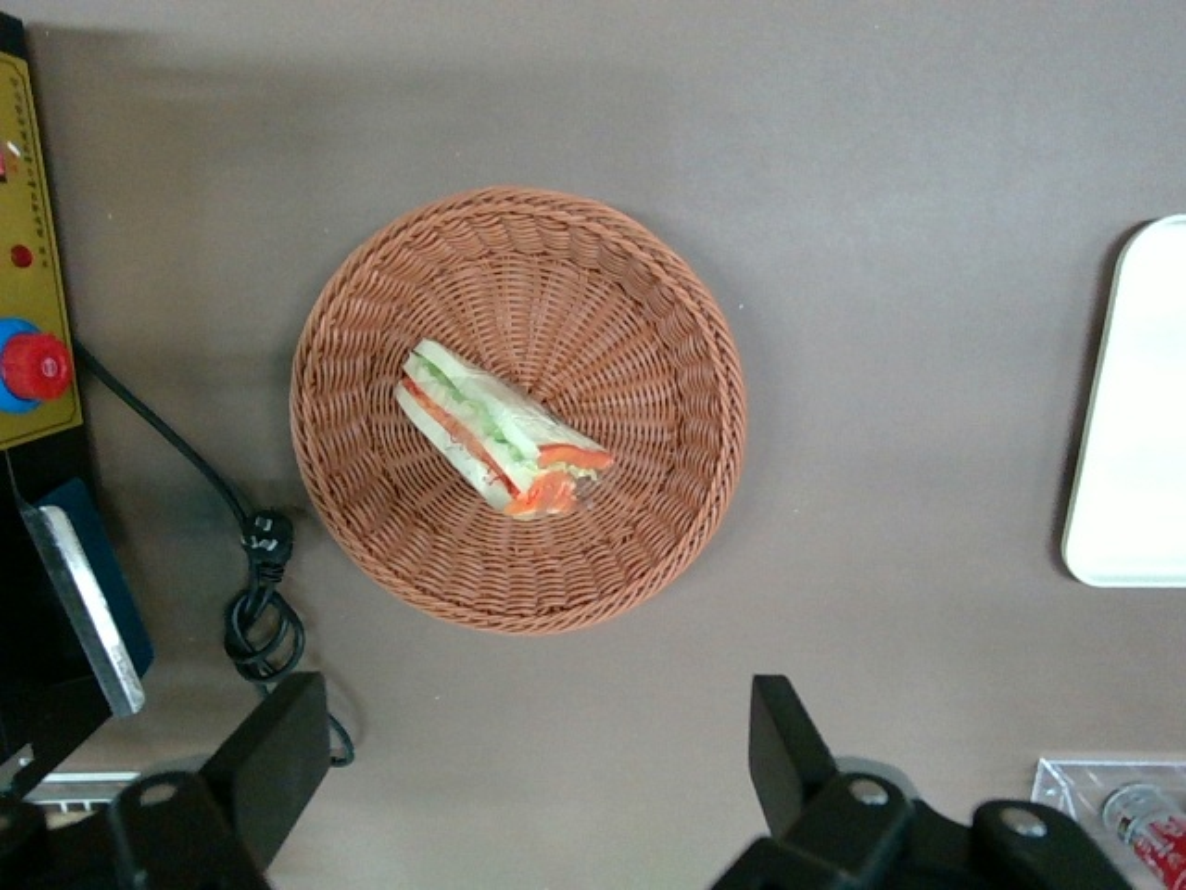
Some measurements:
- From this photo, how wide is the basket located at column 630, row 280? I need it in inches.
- Close to 11.4 in.
